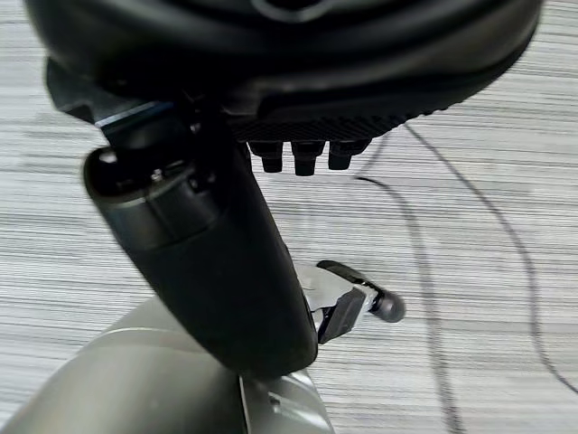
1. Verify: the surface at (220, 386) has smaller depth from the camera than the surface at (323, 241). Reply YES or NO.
YES
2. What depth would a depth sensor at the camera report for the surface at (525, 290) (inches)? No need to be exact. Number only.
24
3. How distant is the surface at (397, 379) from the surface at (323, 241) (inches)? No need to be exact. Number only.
14
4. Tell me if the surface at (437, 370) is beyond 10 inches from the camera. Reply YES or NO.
YES
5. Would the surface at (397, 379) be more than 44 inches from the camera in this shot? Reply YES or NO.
NO
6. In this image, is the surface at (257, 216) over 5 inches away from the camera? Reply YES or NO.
NO
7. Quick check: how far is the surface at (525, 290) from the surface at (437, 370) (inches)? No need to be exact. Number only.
11
